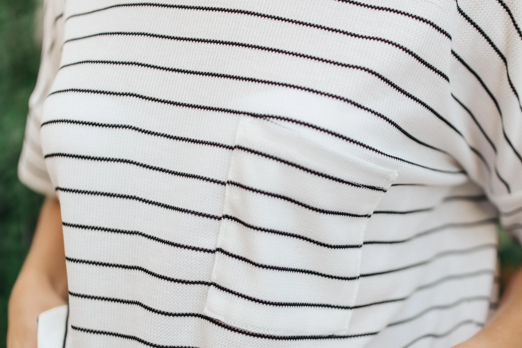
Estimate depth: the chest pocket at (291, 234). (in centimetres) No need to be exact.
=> It's about 86 cm away.
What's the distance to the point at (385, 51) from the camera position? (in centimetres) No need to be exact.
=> The point at (385, 51) sits about 84 cm away.
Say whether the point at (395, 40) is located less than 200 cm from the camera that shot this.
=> yes
